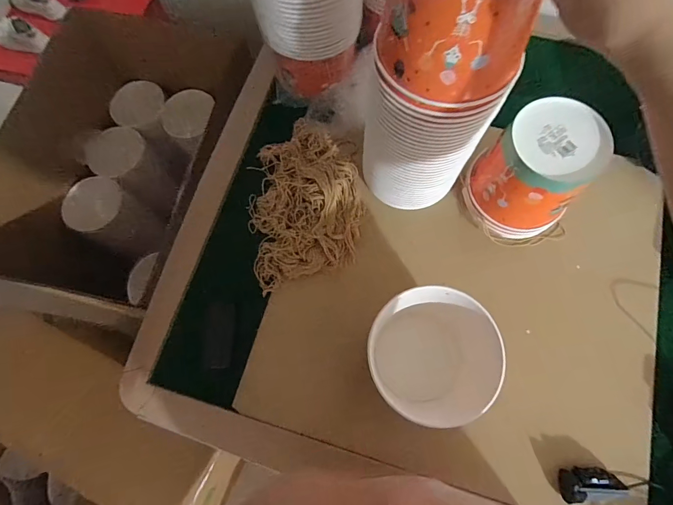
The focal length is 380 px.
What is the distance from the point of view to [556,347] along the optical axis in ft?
2.204

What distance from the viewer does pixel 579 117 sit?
0.510 m

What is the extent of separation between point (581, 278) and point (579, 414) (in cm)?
22.4

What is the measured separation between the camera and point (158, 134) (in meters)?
1.081

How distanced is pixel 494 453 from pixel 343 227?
40.0 cm

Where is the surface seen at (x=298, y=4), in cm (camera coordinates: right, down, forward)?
(-5.2, -33.4, 50.8)

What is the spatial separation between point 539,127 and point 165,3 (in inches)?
40.20

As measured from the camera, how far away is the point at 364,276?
2.033 ft

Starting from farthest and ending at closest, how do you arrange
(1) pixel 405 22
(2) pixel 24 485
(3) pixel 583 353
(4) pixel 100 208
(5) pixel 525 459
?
(4) pixel 100 208 → (2) pixel 24 485 → (3) pixel 583 353 → (5) pixel 525 459 → (1) pixel 405 22

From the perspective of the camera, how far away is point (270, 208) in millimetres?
621

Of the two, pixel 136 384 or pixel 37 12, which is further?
pixel 37 12

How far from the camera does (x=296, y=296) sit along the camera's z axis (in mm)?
614

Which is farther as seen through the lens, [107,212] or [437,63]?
[107,212]

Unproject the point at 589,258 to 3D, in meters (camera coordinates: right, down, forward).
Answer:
(0.424, 0.011, 0.633)

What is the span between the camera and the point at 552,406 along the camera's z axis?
66.0cm

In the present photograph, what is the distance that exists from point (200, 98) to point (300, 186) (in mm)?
730

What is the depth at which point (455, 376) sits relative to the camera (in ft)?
1.846

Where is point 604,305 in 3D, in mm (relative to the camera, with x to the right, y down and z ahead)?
(438, 87, 616)

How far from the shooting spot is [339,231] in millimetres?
613

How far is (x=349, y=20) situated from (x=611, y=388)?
0.694m

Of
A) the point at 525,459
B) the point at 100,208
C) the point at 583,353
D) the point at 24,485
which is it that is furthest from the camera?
the point at 100,208

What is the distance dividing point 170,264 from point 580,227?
2.279 feet
